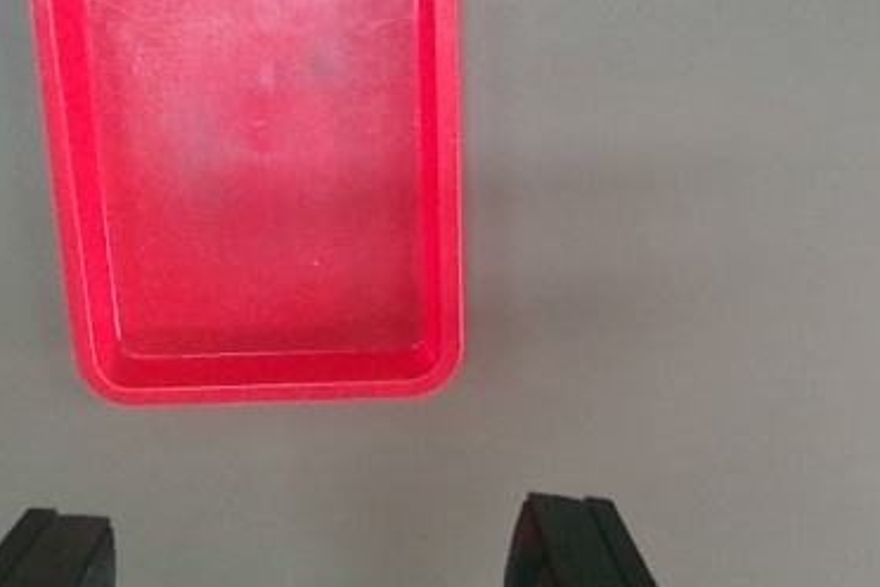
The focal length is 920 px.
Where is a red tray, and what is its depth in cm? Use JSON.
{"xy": [247, 48], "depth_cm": 59.9}
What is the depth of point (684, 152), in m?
0.61
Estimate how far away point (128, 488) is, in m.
0.68
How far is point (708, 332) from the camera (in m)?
0.65
